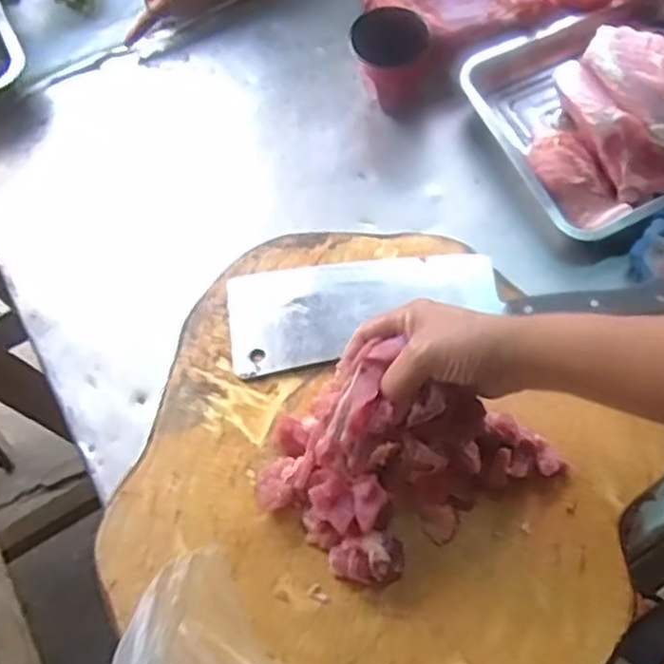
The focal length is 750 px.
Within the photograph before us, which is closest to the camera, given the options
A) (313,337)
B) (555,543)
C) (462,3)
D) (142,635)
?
(142,635)

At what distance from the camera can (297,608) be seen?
20.82 inches

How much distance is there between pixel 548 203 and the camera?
0.728m

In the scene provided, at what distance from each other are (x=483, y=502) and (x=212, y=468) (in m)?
0.203

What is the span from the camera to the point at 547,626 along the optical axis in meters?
0.507

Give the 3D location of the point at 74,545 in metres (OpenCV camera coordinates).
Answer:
(-0.461, 0.388, 1.458)

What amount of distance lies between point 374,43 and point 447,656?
0.560 metres

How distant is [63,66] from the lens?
90.0 cm

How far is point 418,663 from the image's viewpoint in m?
0.506

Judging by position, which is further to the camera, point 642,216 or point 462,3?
point 462,3

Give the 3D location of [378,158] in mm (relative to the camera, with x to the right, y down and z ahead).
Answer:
(52, -189, 811)

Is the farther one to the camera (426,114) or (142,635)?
(426,114)

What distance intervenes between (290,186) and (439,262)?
0.238 m

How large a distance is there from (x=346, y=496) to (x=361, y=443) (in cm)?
4.6

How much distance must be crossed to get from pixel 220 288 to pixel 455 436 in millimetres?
249

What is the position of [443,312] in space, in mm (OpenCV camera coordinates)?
(75, -13, 497)

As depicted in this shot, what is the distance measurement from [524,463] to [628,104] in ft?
1.284

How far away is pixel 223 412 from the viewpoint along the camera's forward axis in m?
0.600

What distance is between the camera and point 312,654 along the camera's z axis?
0.514 meters

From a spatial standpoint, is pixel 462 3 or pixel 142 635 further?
pixel 462 3

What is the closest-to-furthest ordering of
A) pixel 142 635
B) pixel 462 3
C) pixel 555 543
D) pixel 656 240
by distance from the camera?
pixel 142 635 → pixel 555 543 → pixel 656 240 → pixel 462 3

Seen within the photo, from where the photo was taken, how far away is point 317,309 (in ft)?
2.046

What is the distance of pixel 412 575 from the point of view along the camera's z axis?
0.530 m
